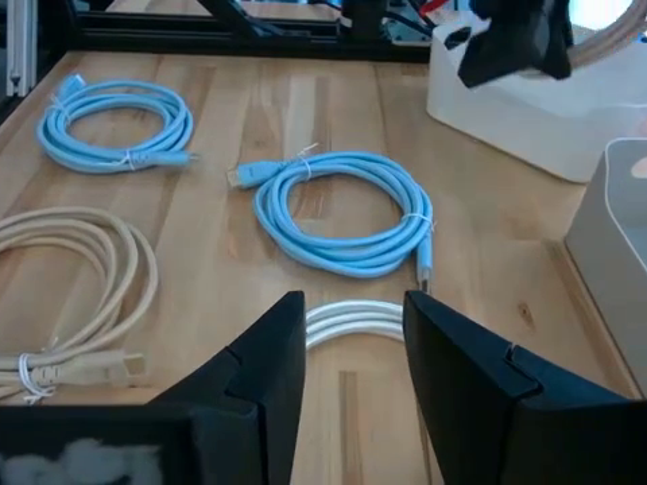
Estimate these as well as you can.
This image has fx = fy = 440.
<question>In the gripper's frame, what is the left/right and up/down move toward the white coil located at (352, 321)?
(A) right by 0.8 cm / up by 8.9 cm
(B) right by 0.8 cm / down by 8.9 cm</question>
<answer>(B)</answer>
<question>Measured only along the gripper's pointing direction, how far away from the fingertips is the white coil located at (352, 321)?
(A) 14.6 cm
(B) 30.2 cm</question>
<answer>(A)</answer>
